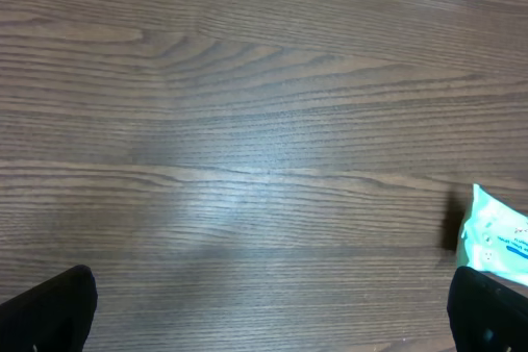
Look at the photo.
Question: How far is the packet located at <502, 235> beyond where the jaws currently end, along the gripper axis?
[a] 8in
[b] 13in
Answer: [a]

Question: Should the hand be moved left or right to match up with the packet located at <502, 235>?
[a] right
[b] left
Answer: [a]

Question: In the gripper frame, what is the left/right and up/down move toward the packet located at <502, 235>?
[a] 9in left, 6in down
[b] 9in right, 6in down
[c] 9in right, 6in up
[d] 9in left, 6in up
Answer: [b]

